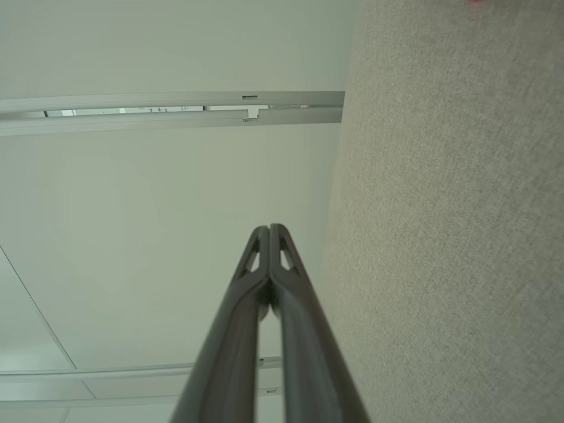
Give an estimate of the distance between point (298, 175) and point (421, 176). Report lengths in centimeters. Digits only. 55.2
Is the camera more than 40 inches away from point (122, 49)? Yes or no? no
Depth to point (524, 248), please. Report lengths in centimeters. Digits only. 14.2
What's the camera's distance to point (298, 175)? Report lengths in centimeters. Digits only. 75.9
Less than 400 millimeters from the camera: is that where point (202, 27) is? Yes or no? no
